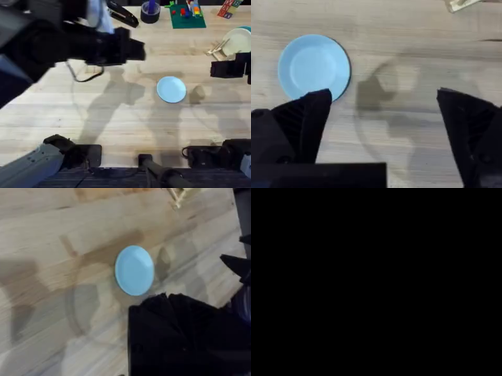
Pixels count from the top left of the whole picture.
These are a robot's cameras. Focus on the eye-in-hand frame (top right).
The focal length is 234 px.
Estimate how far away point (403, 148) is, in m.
0.378
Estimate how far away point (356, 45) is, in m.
0.373
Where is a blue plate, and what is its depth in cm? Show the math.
Pixel: (314, 67)
Opposite edges: (278, 65), (350, 68)
Apparent span = sqrt((350 - 278)**2 + (68 - 65)**2) = 72 px
Real span ~ 11.6 cm
Depth = focal length * real span / apparent span = 234 * 11.6 / 72 = 37.7 cm
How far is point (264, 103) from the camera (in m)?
0.383
